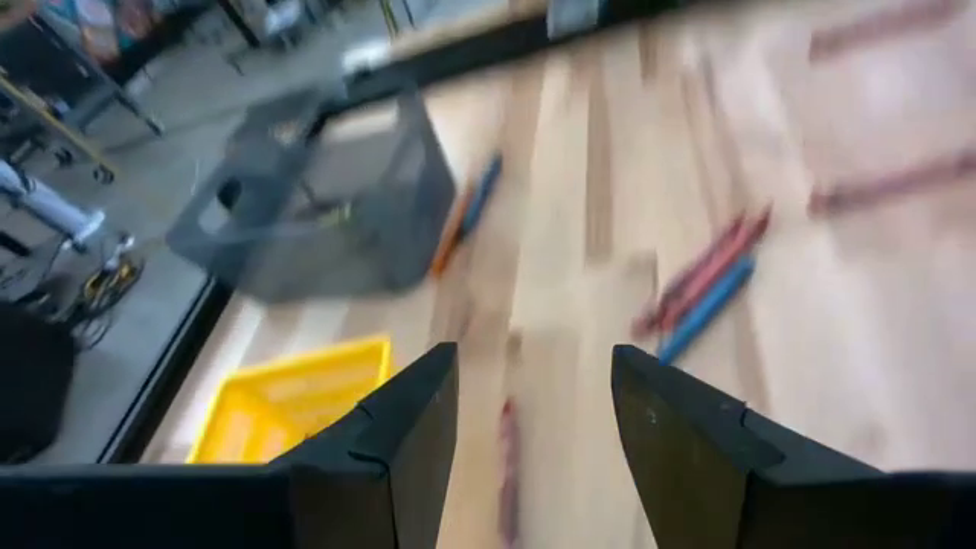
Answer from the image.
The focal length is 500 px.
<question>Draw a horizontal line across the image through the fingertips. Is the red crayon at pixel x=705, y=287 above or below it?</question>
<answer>above</answer>
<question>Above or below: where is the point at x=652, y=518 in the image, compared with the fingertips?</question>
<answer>below</answer>
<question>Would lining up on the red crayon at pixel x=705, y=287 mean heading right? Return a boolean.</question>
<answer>true</answer>
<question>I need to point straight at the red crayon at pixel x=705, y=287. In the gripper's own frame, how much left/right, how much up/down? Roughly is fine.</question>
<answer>10 cm to the right / 4 cm down</answer>
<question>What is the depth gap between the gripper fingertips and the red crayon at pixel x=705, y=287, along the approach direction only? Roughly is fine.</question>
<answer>around 15 cm</answer>
